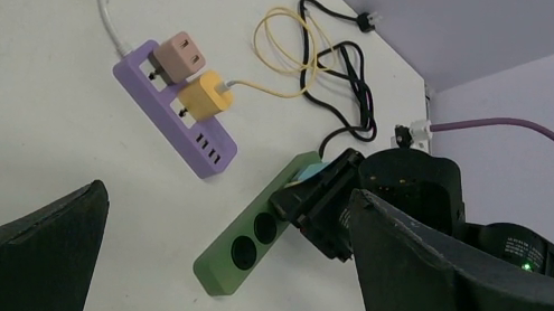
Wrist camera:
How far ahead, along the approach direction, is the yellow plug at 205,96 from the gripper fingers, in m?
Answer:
0.24 m
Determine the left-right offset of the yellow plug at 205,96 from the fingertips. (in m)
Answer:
0.04 m to the left
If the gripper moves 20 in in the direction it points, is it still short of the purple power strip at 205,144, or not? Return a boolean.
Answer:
false
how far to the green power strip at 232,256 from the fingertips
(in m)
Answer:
0.34 m
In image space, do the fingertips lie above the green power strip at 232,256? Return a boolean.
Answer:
true
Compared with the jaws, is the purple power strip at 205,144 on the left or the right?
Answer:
left
